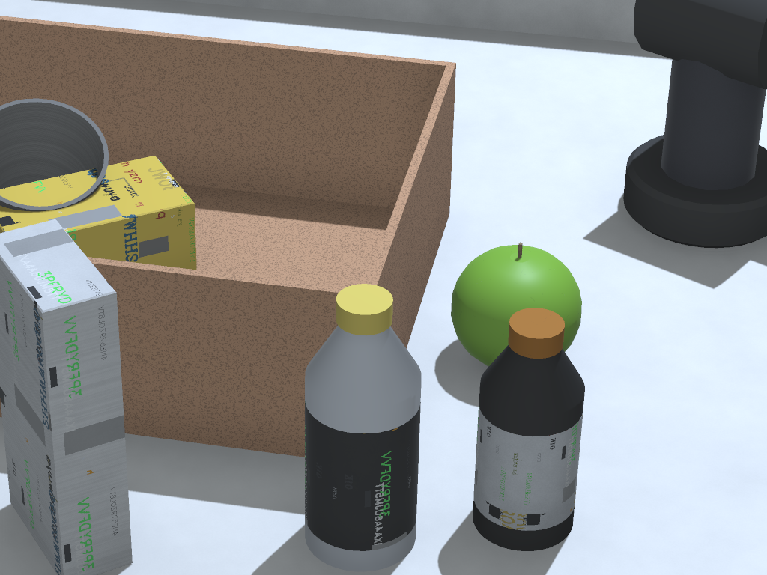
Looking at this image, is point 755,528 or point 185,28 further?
point 185,28

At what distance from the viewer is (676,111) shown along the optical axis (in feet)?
4.706

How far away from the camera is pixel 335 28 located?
173.4 cm

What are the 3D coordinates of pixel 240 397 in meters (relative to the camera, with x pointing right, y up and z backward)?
(-0.084, -0.065, -1.225)

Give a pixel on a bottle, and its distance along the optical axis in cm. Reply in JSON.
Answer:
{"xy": [362, 438], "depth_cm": 110.4}

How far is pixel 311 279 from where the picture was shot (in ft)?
4.595

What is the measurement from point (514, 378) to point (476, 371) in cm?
19.6

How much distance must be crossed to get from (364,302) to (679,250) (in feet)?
1.372

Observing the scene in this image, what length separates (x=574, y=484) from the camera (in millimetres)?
1168

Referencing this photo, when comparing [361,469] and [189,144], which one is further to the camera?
[189,144]

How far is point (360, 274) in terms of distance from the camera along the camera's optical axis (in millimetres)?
1407

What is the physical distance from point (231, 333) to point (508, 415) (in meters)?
0.179

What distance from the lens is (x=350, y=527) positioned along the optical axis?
1138mm

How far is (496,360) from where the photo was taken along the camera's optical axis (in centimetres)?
114.1

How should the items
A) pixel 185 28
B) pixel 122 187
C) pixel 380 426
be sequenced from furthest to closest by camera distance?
pixel 185 28 > pixel 122 187 > pixel 380 426

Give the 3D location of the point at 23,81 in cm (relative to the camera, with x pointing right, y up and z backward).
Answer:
(-25.7, 14.7, -148.4)

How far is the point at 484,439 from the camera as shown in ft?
3.767

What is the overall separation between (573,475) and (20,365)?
0.311 m
